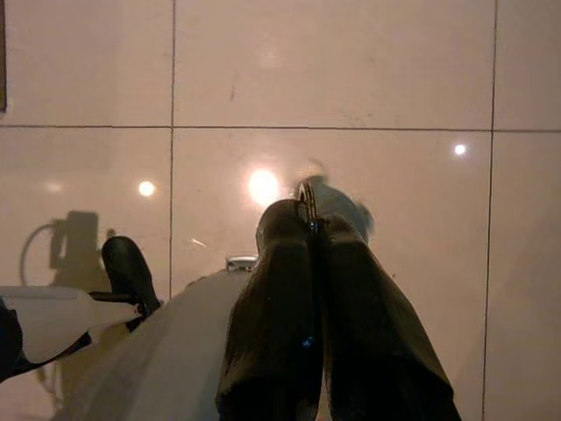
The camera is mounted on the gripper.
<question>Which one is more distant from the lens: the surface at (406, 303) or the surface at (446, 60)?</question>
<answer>surface at (446, 60)</answer>
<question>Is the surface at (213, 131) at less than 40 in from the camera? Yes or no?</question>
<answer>yes</answer>
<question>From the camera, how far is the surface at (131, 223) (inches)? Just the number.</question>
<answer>24.5</answer>
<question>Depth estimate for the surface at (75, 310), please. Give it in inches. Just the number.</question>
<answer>16.5</answer>
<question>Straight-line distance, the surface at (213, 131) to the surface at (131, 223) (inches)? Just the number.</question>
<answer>8.6</answer>
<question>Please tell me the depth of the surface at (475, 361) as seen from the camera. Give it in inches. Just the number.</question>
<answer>25.3</answer>
